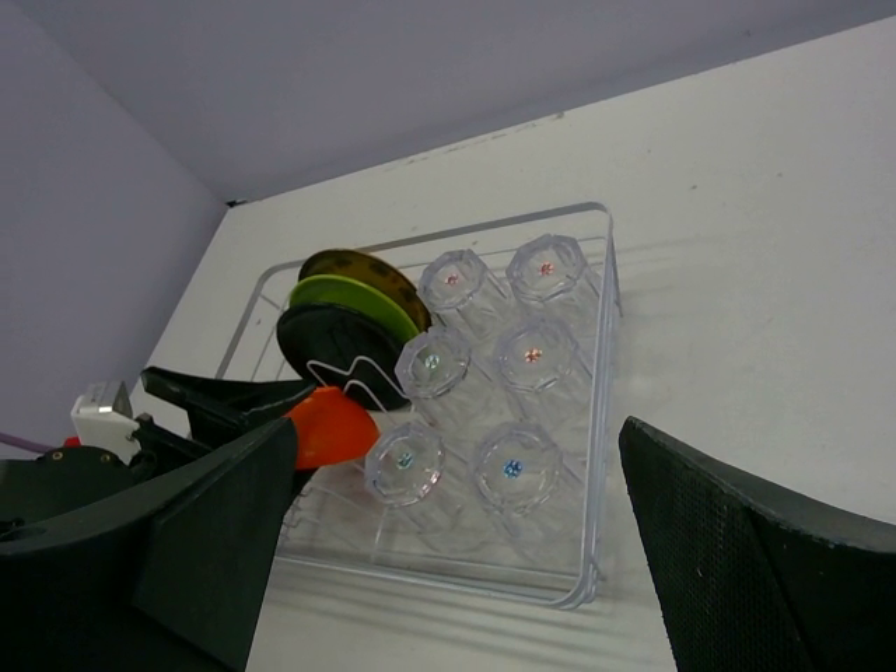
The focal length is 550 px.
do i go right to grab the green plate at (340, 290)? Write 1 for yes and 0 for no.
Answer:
0
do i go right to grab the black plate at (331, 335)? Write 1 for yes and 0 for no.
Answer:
0
